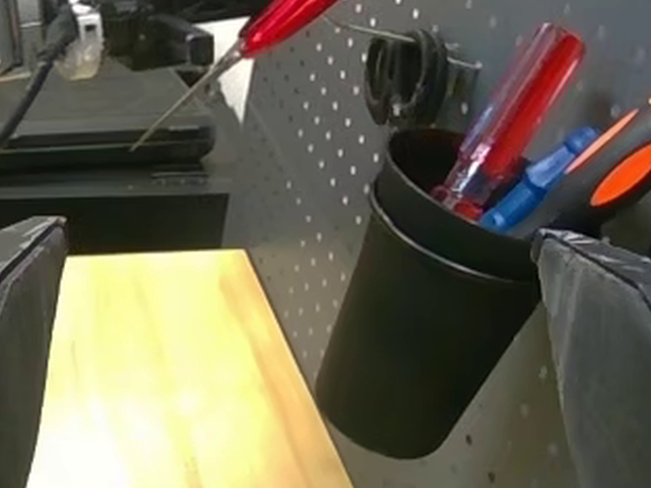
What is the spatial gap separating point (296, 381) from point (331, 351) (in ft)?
1.066

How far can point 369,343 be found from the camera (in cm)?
32.4

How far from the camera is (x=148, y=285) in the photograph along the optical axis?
28.36 inches

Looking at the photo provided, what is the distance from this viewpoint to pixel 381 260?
1.018 ft

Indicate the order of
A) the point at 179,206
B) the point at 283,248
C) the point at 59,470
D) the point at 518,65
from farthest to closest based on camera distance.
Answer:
the point at 179,206 > the point at 283,248 > the point at 59,470 > the point at 518,65

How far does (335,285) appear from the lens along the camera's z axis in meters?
0.603

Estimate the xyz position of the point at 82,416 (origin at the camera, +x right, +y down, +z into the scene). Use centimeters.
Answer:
(-17.6, 12.5, 58.0)

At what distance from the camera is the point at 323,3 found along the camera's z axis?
0.397 meters

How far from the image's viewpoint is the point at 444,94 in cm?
42.6

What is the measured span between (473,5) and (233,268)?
0.399 meters

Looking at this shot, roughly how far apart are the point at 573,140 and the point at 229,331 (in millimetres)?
425

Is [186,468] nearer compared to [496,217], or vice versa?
[496,217]

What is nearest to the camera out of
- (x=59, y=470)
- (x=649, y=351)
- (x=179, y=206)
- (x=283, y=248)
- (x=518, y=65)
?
(x=649, y=351)

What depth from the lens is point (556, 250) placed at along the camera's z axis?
125 mm

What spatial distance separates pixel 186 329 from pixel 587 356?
0.593m

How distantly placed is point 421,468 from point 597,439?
0.411 meters

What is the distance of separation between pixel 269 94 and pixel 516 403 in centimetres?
39.5

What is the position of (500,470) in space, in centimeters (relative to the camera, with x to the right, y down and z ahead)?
(8.7, 11.5, 43.3)

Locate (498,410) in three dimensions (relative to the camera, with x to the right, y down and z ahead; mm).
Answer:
(86, 84, 433)

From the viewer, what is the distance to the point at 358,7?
555 millimetres

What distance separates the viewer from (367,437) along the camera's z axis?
1.125 ft

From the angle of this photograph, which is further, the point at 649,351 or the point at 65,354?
the point at 65,354
